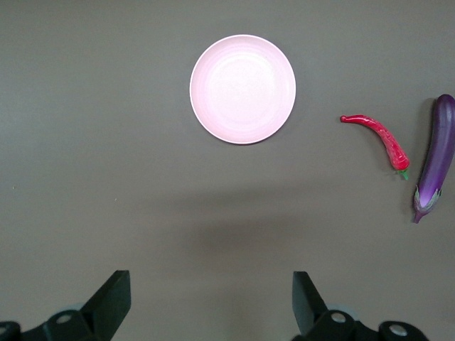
**Question:** quick one: does the pink plate at [242, 84] move right or left to get to the red chili at [397, 155]?
**Answer:** right

**Question:** To place the pink plate at [242, 84] at the purple eggplant at [441, 152], which direction across the image would it travel, left or right?
**Answer:** right

**Question:** Quick one: in the image, is the pink plate at [242, 84] down or up from the red chili at [397, 155]?
**Answer:** up

**Question:** With the gripper fingers opening to 4 in, is the pink plate at [242, 84] narrow enough to fit between them?
**Answer:** no

